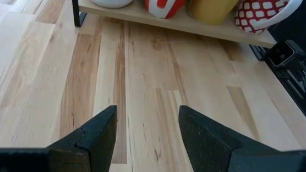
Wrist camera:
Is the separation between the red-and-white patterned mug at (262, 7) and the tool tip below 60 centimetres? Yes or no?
yes
